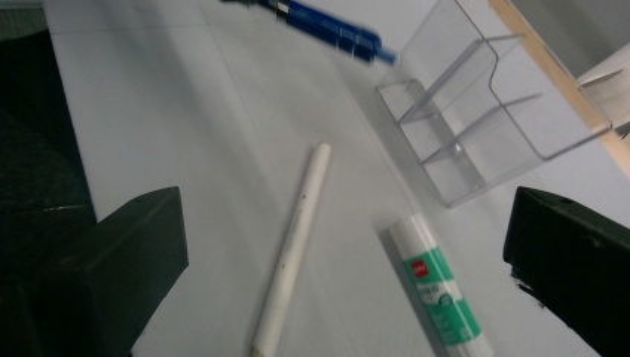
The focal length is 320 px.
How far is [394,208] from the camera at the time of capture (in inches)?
9.66

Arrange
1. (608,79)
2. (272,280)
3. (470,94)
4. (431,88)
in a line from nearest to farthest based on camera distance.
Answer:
(272,280) → (470,94) → (431,88) → (608,79)

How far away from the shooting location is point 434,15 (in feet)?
0.73

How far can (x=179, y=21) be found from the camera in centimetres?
25.6

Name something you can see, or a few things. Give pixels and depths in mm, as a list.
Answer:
- white pencil (293, 246): 197 mm
- glue stick (439, 286): 202 mm

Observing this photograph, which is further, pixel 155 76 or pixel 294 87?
pixel 294 87

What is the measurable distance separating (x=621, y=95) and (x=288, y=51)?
7.012ft

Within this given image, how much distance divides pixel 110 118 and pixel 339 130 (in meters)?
0.16

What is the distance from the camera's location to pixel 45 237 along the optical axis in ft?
0.53

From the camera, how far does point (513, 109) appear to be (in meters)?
0.23

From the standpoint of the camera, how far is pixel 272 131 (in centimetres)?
24.0

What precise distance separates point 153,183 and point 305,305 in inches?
4.66

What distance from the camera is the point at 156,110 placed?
8.57 inches

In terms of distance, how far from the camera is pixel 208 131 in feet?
0.73

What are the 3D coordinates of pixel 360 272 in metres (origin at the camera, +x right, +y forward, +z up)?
(0.030, 0.214, -0.063)

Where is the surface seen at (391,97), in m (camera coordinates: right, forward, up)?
(0.067, 0.282, 0.070)

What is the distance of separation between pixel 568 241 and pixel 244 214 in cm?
17.0

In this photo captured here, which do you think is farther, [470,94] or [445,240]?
[445,240]
